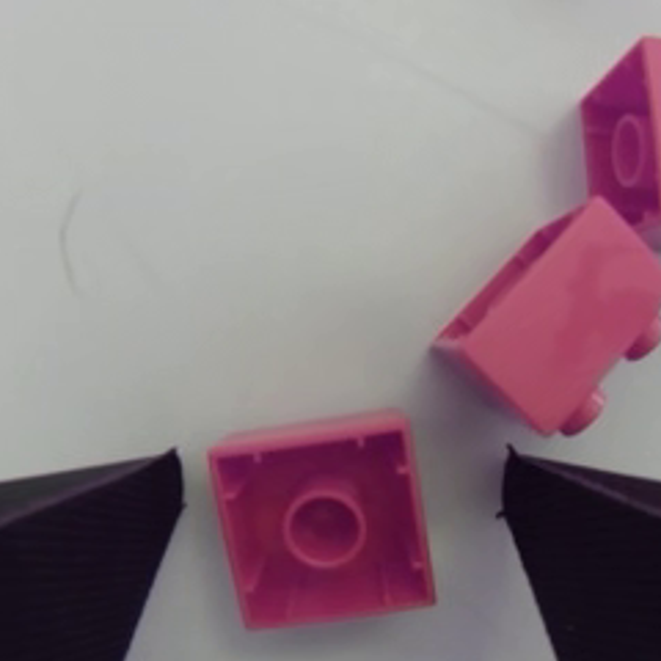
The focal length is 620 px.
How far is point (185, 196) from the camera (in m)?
0.118
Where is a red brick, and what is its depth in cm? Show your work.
Position in the image: (329, 532)
Endpoints: (225, 538), (421, 506)
Size in pixels = √((421 - 225)² + (538 - 506)²) = 199 px
Actual size ≈ 3.2 cm
Depth = focal length · actual size / size in pixels = 620 · 3.2 / 199 = 10.0 cm
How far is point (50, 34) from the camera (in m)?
0.120
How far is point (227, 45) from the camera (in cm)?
11.9
